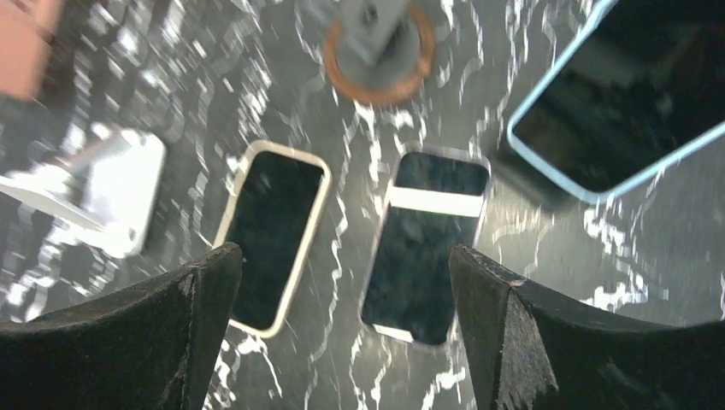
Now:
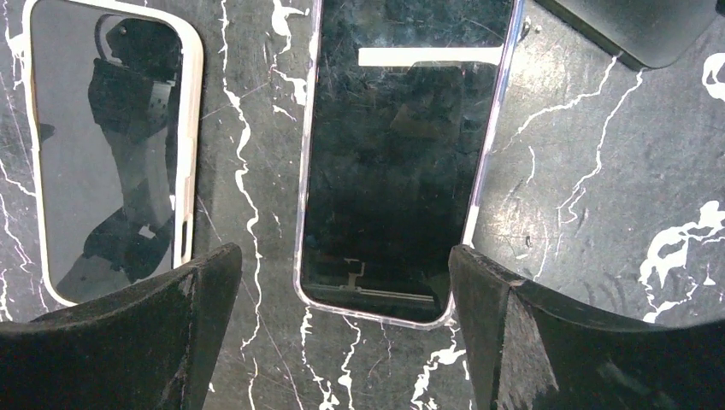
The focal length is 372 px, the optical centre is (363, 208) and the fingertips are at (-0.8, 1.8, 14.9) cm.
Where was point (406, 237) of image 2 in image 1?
[427, 291]
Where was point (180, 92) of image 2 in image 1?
[316, 197]
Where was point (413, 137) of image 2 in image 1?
[436, 235]
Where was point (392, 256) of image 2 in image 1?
[418, 303]
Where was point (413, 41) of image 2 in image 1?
[440, 188]
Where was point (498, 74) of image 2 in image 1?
[481, 210]
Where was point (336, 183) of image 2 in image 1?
[392, 254]
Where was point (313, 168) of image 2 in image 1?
[380, 244]
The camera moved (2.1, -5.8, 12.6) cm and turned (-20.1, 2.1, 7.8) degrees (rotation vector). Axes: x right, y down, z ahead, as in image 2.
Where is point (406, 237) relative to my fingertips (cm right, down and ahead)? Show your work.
In image 1: (427, 291)
Lens distortion: small
Corrected for the turn = (427, 291) rotated by (20.1, -2.1, -7.8) degrees = (414, 151)
Parallax in y = 151 − 237 = -86 px
Pixels from centre = 151 − 208 = -57 px
Depth = (focal length × move down − pixels from centre × move ahead) / parallax = (372 × (-5.8) − (-57) × 12.6) / (-86) = (-2157.6 − (-718.2)) / (-86) = -1439.4 / (-86) = 16.7 cm
Right of the camera = (x − centre x) × depth / focal length = (406 − 363) × 16.7 / 372 = 1.9 cm
Down from the camera = (y − centre y) × depth / focal length = (237 − 208) × 16.7 / 372 = 1.3 cm
From the fingertips = (right, down, depth) − fingertips = (1.9, 1.3, 16.7) − (-0.8, 1.8, 14.9) = (2.7, -0.5, 1.8) cm
Would the fingertips close on that exact spot? maybe
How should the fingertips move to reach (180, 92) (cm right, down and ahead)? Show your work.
In image 1: (316, 197)
Lens distortion: small
Corrected for the turn = (316, 197) rotated by (20.1, -2.1, -7.8) degrees = (287, 68)
Parallax in x = 287 − 180 = 107 px
Pixels from centre = 287 − 363 = -76 px
Depth = (focal length × move right − pixels from centre × move ahead) / parallax = (372 × 2.1 − (-76) × 12.6) / 107 = (781.2 − (-957.6)) / 107 = 1738.8 / 107 = 16.3 cm
Right of the camera = (x − centre x) × depth / focal length = (180 − 363) × 16.3 / 372 = -8.0 cm
Down from the camera = (y − centre y) × depth / focal length = (92 − 208) × 16.3 / 372 = -5.1 cm
From the fingertips = (right, down, depth) − fingertips = (-8.0, -5.1, 16.3) − (-0.8, 1.8, 14.9) = (-7.2, -6.9, 1.4) cm
Would the fingertips close on that exact spot? no
